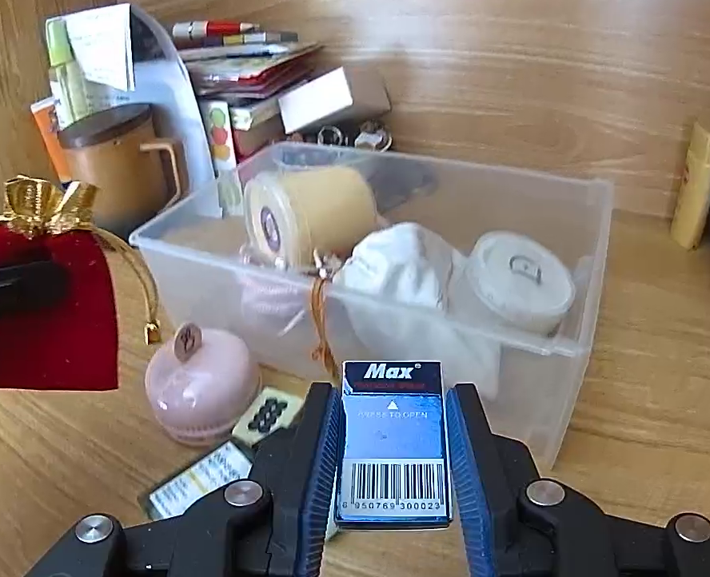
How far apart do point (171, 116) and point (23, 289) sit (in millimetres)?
290

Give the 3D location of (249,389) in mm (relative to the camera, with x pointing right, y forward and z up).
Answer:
(-54, 245, -51)

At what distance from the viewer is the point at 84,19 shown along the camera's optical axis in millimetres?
339

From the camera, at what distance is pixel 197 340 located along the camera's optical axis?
24.2cm

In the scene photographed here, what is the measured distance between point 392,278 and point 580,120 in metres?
0.258

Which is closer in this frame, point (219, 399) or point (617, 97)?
point (219, 399)

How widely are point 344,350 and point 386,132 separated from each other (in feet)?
0.920

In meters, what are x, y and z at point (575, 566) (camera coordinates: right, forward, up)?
(0.030, 0.055, -0.039)

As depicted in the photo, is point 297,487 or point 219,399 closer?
point 297,487

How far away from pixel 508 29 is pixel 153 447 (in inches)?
15.67

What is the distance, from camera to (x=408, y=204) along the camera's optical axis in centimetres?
35.6

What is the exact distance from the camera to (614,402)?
0.768 feet

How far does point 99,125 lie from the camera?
1.195 ft

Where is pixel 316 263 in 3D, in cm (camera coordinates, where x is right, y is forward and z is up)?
(-2.2, 27.6, 1.4)

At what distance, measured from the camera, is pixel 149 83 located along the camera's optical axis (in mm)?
389

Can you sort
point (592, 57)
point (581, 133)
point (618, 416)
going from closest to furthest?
point (618, 416) < point (592, 57) < point (581, 133)

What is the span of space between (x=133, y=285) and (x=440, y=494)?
335 mm

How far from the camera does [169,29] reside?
0.494 m

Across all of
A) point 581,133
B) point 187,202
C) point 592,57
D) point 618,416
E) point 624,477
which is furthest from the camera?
point 581,133

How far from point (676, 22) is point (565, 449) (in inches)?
13.06

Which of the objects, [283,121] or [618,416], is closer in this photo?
[618,416]

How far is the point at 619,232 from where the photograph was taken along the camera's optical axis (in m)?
0.371

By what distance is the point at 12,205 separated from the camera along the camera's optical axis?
0.166 m
